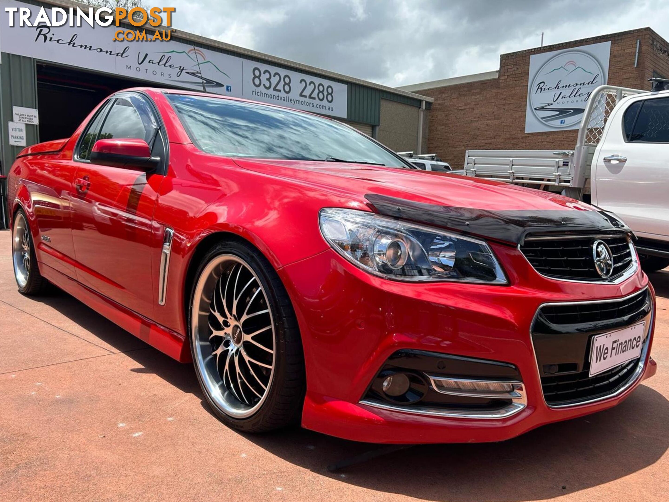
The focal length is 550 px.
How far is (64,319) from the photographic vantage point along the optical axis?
12.4ft

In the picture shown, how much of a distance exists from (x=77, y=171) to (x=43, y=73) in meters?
15.2

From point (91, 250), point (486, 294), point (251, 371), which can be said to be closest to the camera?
point (486, 294)

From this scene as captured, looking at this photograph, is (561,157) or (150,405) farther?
(561,157)

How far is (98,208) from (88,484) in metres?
1.65

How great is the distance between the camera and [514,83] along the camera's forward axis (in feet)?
68.1

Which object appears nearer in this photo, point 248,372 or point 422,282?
point 422,282

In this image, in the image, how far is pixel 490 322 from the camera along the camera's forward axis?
5.76 feet

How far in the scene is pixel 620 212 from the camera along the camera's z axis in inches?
213

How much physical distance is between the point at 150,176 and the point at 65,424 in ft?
3.86

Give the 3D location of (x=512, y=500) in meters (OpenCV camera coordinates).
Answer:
(0.59, 0.82, 1.82)

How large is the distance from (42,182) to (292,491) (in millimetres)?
3111

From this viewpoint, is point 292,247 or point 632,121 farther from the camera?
point 632,121

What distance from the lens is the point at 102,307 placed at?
3.15m

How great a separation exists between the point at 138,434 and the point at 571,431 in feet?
5.85

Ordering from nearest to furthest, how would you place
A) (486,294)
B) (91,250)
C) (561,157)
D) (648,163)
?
1. (486,294)
2. (91,250)
3. (648,163)
4. (561,157)

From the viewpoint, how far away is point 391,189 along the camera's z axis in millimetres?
2051

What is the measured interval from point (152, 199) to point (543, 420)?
1.91 meters

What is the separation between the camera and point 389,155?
3.62 m

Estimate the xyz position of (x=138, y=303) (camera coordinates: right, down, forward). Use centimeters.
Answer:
(-98, 26, 277)

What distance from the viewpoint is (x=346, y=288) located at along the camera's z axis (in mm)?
1789

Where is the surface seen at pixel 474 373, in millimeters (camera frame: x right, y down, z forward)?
(453, 398, 1789)

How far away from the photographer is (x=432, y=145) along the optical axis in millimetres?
23421
